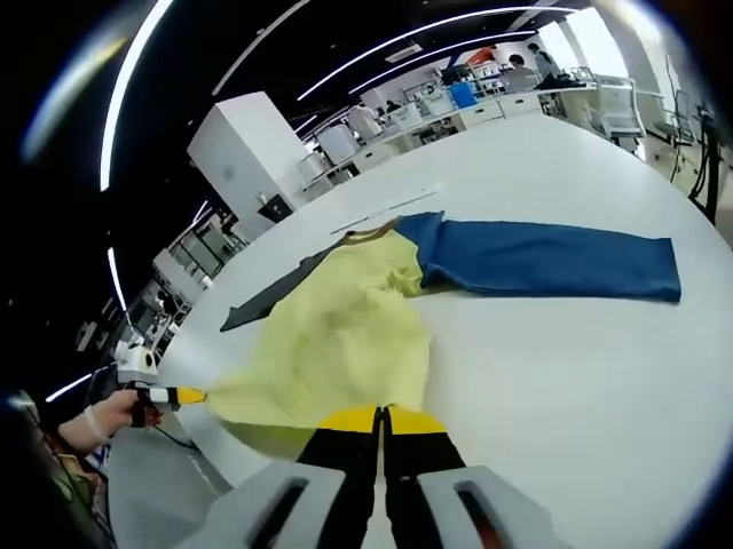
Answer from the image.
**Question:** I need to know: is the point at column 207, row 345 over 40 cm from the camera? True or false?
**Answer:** true

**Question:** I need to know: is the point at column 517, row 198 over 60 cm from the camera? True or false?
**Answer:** false

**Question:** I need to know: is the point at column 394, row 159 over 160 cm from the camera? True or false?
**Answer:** false

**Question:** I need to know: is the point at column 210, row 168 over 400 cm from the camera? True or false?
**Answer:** false

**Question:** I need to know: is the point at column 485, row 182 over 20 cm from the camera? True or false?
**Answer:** true

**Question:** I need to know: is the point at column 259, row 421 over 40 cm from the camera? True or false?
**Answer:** false

